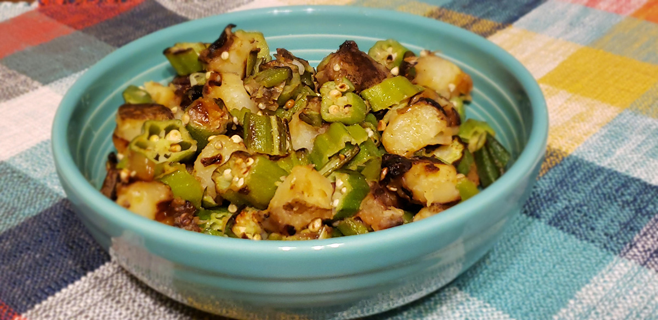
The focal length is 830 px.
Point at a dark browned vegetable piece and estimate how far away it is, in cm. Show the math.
Pixel: (351, 68)
Endpoints: (319, 63), (390, 73)
Size in the image = √((390 − 319)² + (73 − 63)²) = 72 px
True size ≈ 2.6 cm
Depth = focal length × true size / size in the image = 830 × 2.6 / 72 = 30.0 cm
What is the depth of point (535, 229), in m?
0.323
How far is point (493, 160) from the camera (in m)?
0.315
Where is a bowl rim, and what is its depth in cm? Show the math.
Pixel: (300, 246)
Endpoints: (59, 167), (545, 128)
Size in the image = √((545 − 59)² + (167 − 128)²) = 488 px
True size ≈ 14.9 cm
Depth = focal length × true size / size in the image = 830 × 14.9 / 488 = 25.3 cm
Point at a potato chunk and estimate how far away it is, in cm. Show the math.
Pixel: (299, 201)
Endpoints: (268, 230), (325, 177)
Size in the image = √((325 − 268)² + (230 − 177)²) = 78 px
True size ≈ 2.5 cm
Depth = focal length × true size / size in the image = 830 × 2.5 / 78 = 26.6 cm
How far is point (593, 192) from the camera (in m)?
0.337
